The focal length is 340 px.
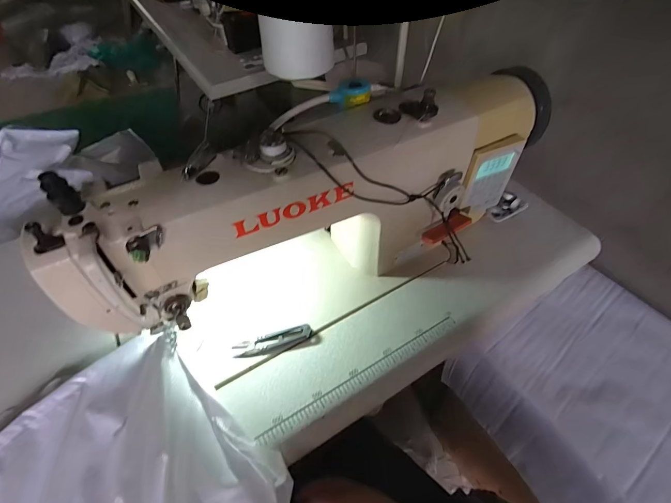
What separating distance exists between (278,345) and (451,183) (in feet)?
0.96

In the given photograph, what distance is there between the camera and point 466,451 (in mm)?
965

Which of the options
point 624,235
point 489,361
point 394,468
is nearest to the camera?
point 394,468

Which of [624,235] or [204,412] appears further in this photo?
[624,235]

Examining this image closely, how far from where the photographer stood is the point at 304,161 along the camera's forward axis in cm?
32.2

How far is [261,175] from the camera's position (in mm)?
312

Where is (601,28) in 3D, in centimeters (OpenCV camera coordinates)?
(45.8, -38.5, 58.5)

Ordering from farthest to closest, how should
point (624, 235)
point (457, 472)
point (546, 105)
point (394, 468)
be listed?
point (457, 472) > point (624, 235) > point (394, 468) > point (546, 105)

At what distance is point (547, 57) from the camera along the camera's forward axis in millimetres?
681

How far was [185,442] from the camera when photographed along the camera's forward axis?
1.181 feet

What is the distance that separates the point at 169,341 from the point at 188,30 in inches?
49.98

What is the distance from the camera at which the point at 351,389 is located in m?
0.40

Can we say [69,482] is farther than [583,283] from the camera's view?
No

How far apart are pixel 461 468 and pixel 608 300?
63.4cm

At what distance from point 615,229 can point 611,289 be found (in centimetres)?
28.9

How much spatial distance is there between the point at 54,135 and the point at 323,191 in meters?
1.30

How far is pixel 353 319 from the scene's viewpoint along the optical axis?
1.509 ft

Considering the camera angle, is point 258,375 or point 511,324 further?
point 511,324

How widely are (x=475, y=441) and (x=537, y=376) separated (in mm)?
441

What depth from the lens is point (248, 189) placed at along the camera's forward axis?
1.012 ft

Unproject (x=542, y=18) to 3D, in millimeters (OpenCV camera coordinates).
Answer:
(412, -464, 677)

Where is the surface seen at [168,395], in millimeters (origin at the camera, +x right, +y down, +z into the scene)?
(-191, 166, 390)

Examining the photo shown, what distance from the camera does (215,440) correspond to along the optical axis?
36.5 cm
